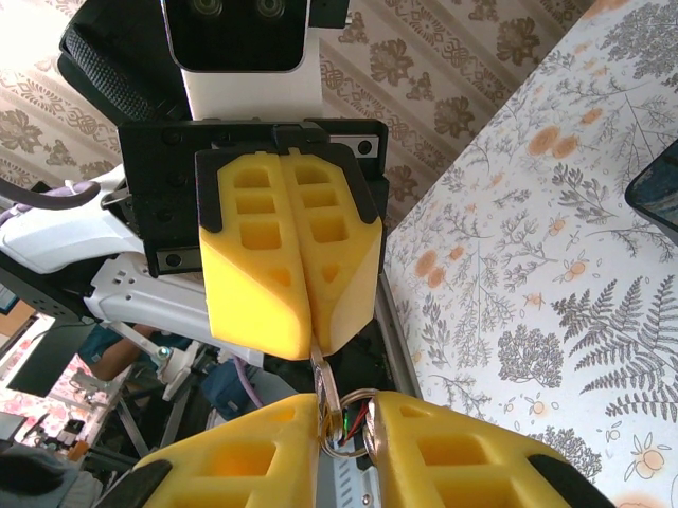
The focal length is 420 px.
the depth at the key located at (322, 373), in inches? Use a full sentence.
Relative to the camera, the key located at (322, 373) sits at a depth of 3.7 inches.
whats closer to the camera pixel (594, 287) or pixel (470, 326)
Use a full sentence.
Weighing pixel (594, 287) against pixel (470, 326) for camera distance, the nearer is pixel (594, 287).
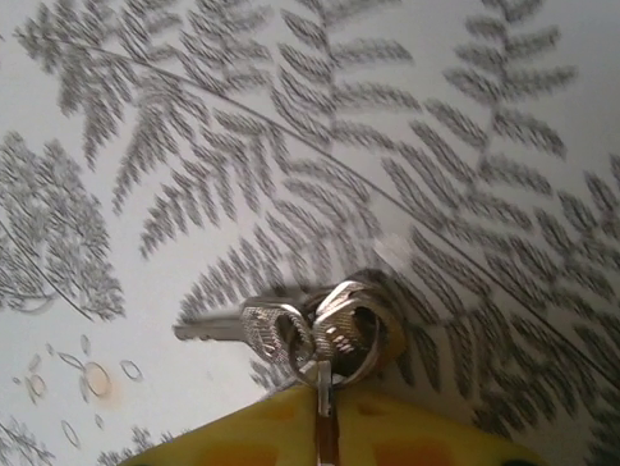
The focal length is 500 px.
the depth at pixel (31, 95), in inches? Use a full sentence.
Relative to the camera, pixel (31, 95) sits at a depth of 4.9 inches.
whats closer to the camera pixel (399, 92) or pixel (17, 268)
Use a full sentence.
Weighing pixel (399, 92) against pixel (17, 268) for camera distance, the nearer is pixel (399, 92).
